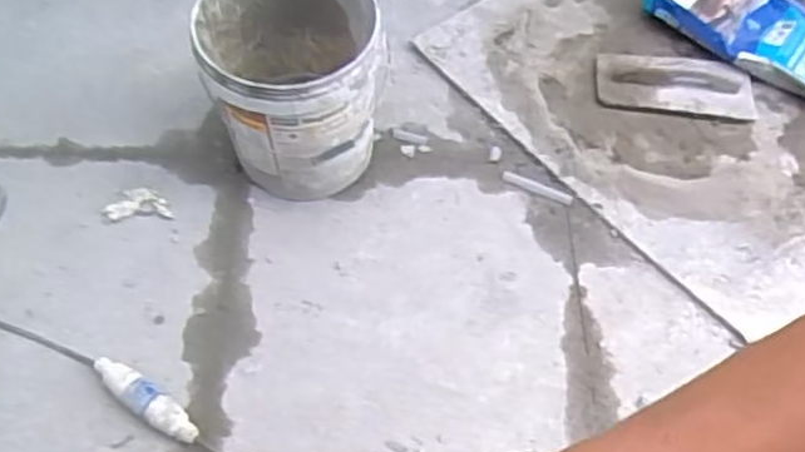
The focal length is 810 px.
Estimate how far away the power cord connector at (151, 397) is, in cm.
119.6
